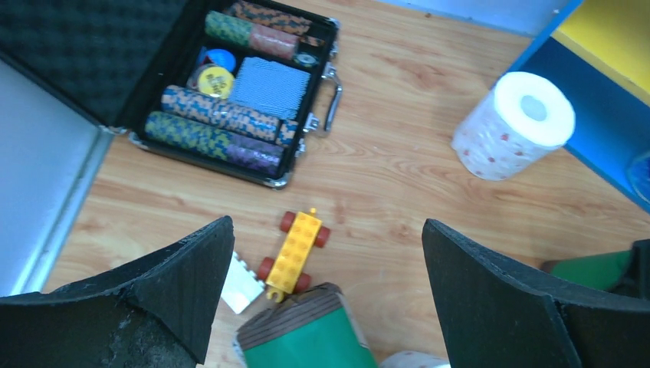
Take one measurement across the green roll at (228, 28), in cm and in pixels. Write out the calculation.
True size ≈ 6.8 cm
Endpoints: (205, 21), (249, 35)
Size in the image = √((249 - 205)² + (35 - 21)²) = 46 px
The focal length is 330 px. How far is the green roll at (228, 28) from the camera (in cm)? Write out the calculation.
Distance from the camera = focal length · true size / size in the image = 330 · 6.8 / 46 = 48.8 cm
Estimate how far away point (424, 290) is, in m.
0.430
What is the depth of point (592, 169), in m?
0.538
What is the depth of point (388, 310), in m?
0.415
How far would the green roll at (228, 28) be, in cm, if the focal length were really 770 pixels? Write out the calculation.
Distance from the camera = focal length · true size / size in the image = 770 · 6.8 / 46 = 113.8 cm
